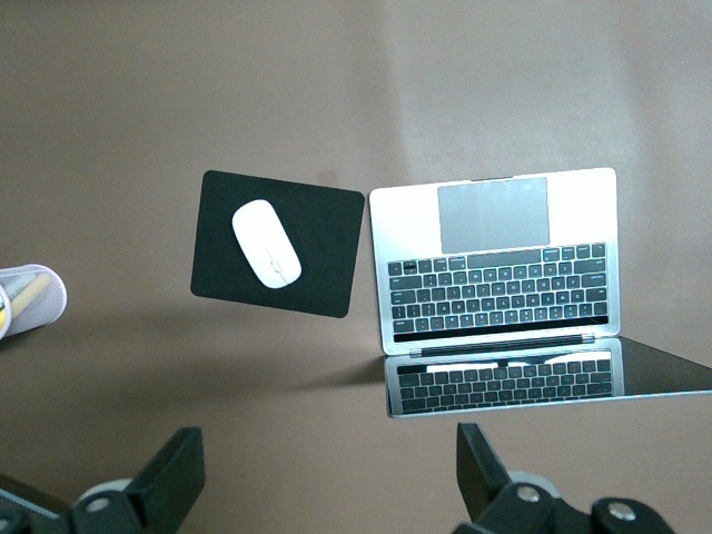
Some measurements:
The camera sees the surface at (x=180, y=402) at a depth of 569 mm.
Measured from the camera, the surface at (x=129, y=147) is 538 mm away.
The camera is separated from the surface at (x=215, y=208) by 541 mm.
The 3D distance between the surface at (x=361, y=494) and the surface at (x=215, y=208) comes to 422 mm.
Along the camera's viewing axis, the surface at (x=253, y=379) is 564 mm out.
The depth of the surface at (x=544, y=114) is 523 mm.
Looking through the camera, the surface at (x=429, y=94) is about 524 mm away.
